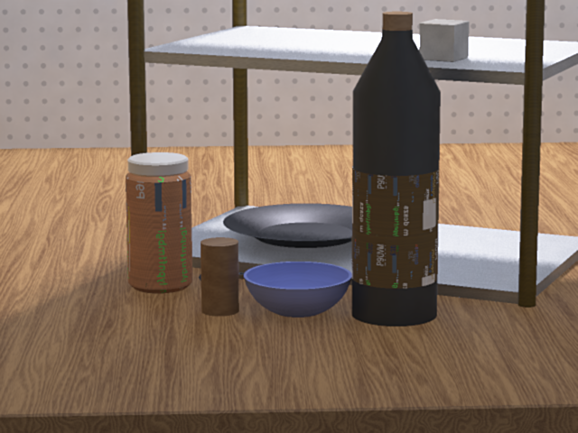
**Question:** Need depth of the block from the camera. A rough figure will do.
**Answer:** 181 centimetres

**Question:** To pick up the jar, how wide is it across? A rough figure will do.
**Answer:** 7 centimetres

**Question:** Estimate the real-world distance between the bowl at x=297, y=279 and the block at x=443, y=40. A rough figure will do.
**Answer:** 30 centimetres

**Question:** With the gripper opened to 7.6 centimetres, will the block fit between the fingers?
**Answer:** yes

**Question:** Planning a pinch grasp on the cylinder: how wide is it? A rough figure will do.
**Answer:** 4 centimetres

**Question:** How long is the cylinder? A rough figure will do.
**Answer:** 8 centimetres

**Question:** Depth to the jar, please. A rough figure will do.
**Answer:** 181 centimetres

